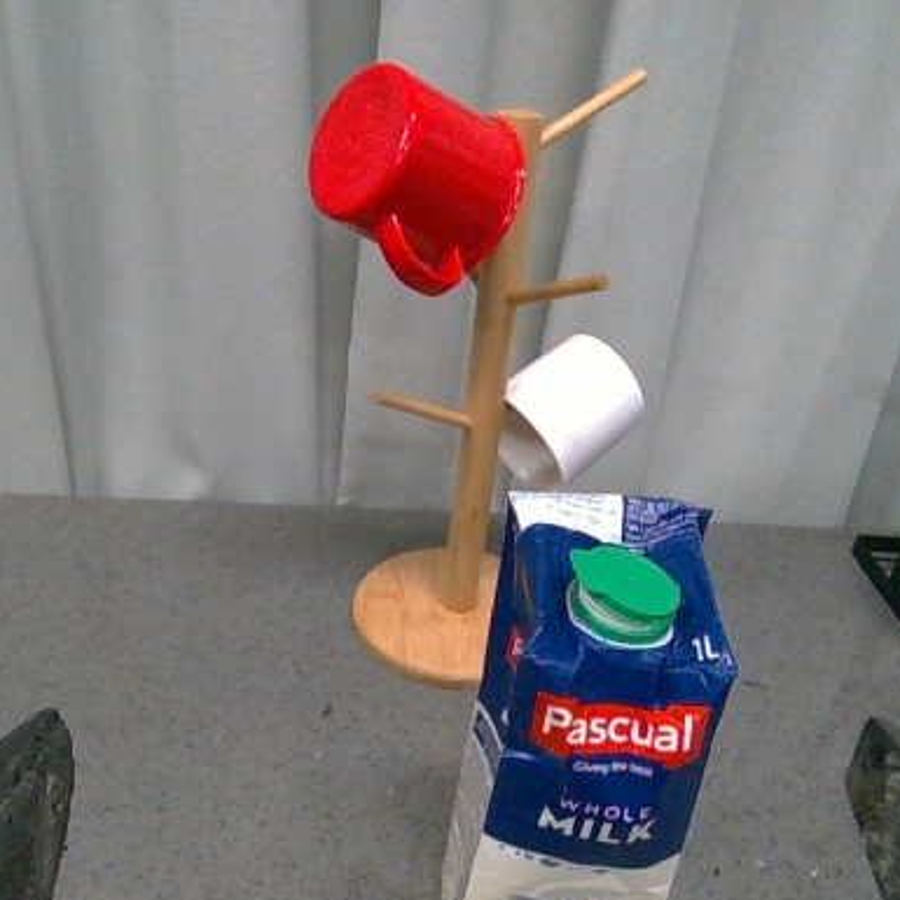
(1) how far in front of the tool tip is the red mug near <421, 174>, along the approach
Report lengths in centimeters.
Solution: 33.3
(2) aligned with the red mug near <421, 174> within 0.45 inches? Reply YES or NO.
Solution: NO.
